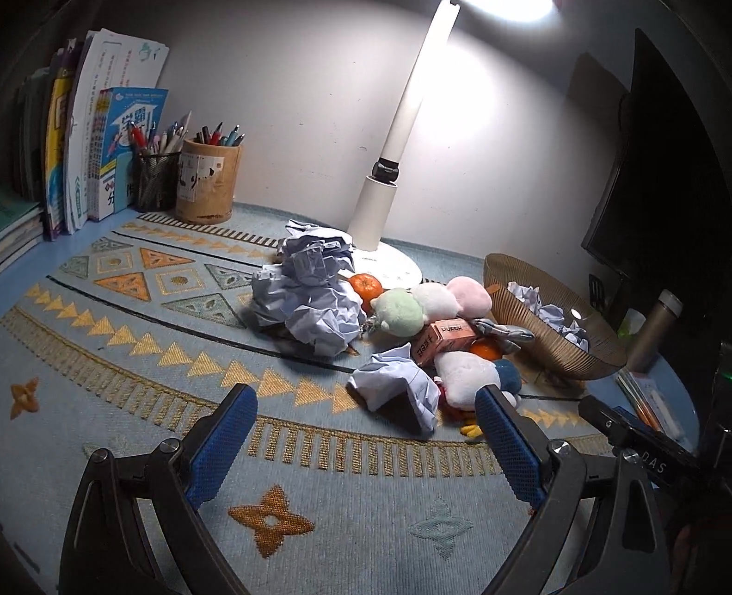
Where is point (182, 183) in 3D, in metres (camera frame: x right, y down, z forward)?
(-0.263, -0.168, 0.325)

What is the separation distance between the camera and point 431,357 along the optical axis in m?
0.245

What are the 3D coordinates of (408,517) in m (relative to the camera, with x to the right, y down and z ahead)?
(0.026, 0.130, 0.130)

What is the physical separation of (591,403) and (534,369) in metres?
0.158

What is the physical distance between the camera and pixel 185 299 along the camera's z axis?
0.227 m

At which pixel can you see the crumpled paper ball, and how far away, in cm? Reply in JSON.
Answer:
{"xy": [397, 385], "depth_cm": 18.5}

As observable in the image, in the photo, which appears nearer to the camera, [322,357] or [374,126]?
[322,357]

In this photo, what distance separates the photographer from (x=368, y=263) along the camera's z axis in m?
0.370

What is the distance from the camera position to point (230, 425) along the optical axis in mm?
83

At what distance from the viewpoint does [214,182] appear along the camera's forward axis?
1.101 feet

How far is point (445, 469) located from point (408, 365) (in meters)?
0.082

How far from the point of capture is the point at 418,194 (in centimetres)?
44.2

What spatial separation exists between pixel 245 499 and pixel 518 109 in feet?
1.939

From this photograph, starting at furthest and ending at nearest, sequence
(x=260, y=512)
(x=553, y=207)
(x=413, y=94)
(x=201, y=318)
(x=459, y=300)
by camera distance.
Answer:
(x=553, y=207) > (x=413, y=94) > (x=459, y=300) > (x=201, y=318) > (x=260, y=512)

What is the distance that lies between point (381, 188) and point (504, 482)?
354 millimetres

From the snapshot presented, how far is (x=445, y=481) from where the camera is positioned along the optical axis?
15.7cm

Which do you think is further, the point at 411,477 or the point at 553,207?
the point at 553,207

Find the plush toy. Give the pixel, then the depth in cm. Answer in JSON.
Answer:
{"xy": [464, 375], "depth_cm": 21.0}

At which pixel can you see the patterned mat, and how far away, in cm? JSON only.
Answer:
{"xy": [136, 350], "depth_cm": 16.1}

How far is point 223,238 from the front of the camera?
349mm
